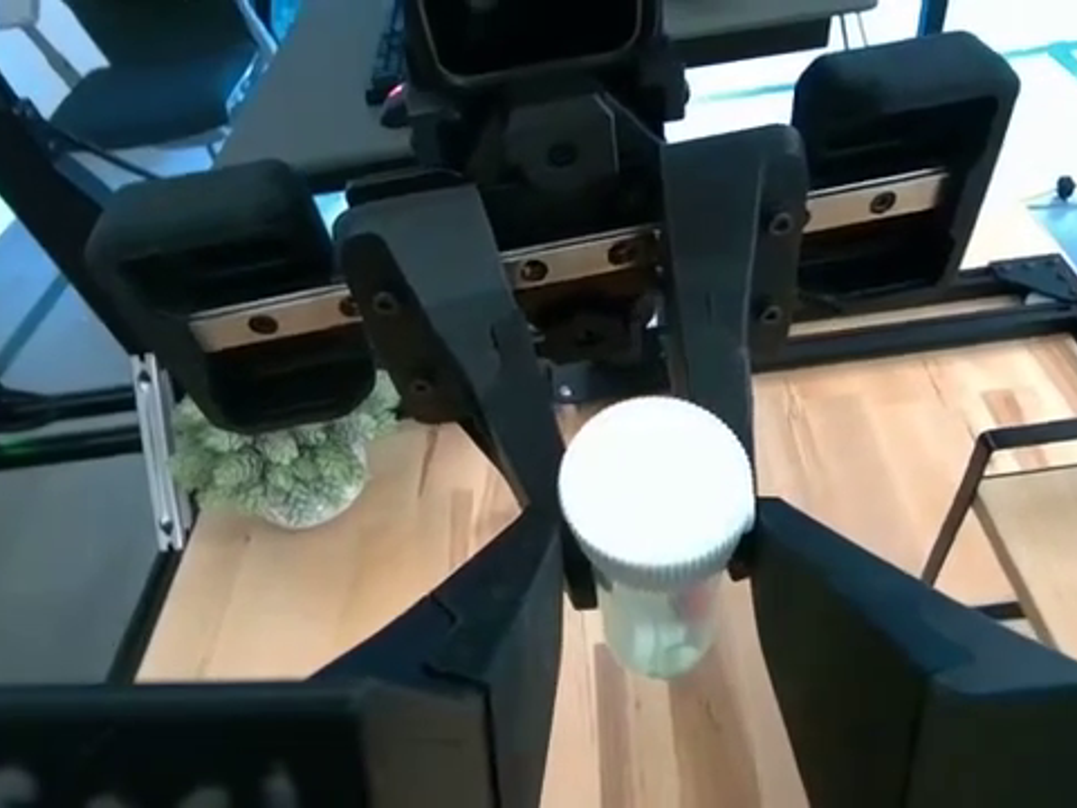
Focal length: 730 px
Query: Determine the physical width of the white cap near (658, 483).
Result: ~2.6 centimeters
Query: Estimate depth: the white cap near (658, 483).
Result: ~10.1 centimeters
